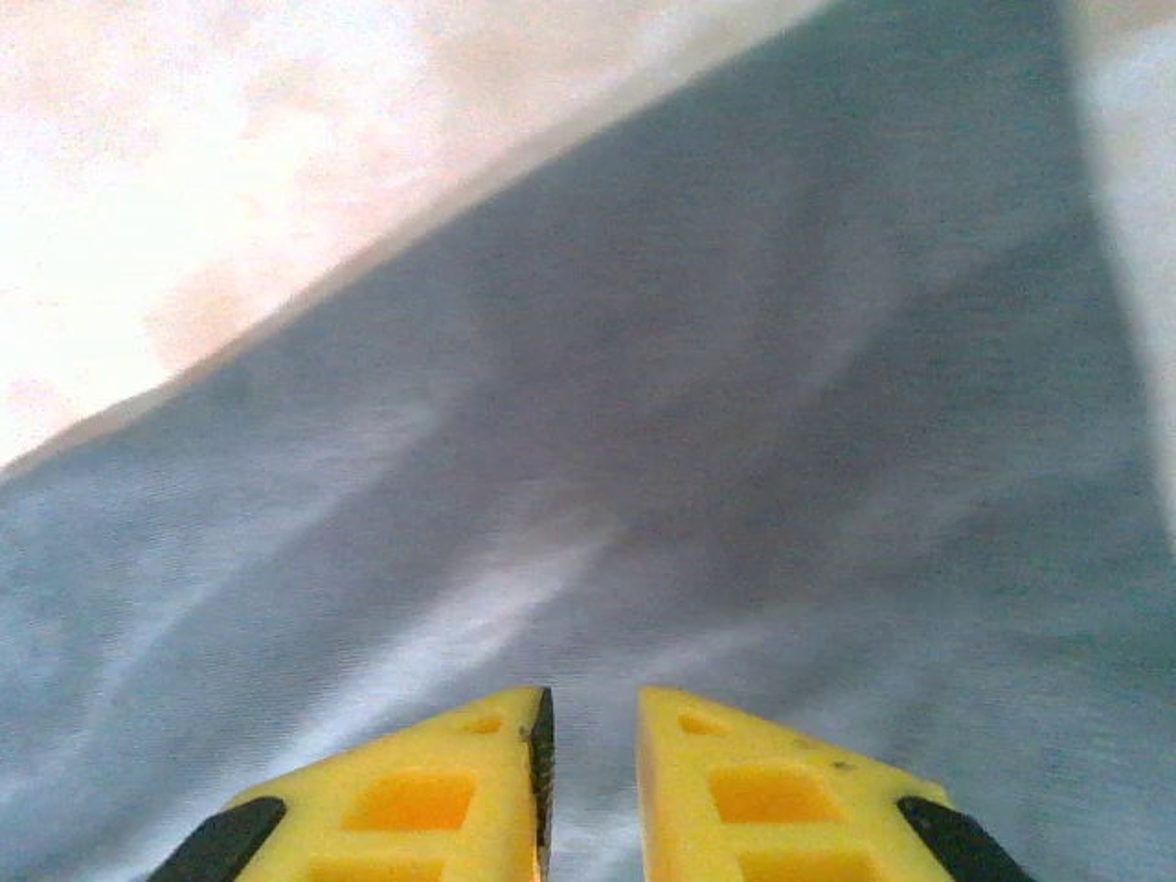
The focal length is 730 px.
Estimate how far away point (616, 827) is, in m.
0.135
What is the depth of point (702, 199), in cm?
10.1
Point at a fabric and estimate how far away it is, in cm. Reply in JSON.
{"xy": [754, 412], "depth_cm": 10.8}
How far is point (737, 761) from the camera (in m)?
0.070
